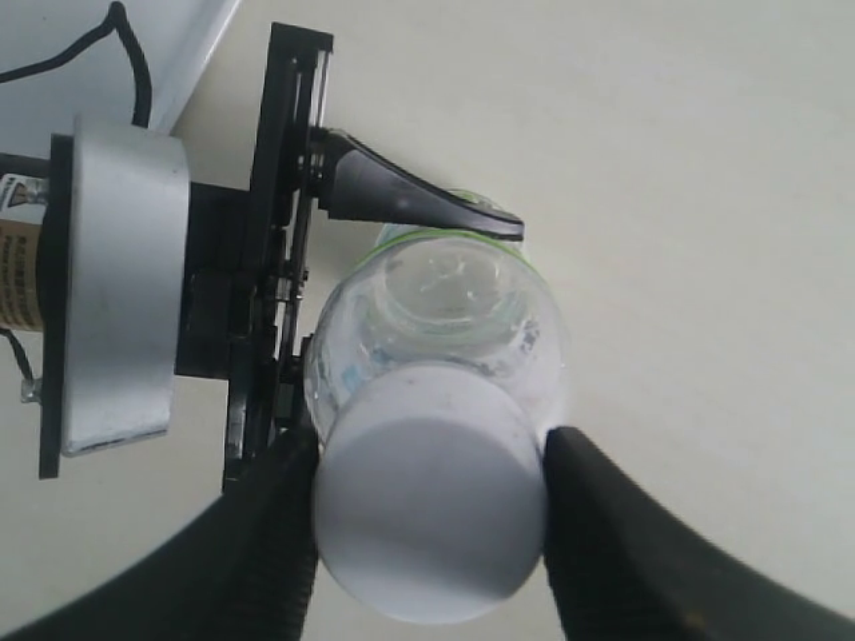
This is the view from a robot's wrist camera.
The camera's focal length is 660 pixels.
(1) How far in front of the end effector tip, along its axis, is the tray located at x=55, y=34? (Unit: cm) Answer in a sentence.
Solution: Along the gripper's pointing direction, the tray located at x=55, y=34 lies ahead of the fingertips by 27.7cm.
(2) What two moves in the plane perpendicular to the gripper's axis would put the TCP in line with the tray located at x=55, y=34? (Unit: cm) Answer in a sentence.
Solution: Aligning the claw with the tray located at x=55, y=34 in the end effector's frame takes 19.3cm left and 8.0cm up.
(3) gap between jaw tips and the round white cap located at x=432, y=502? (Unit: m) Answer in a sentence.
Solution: The round white cap located at x=432, y=502 sits 0.017m from the gripper's fingertips.
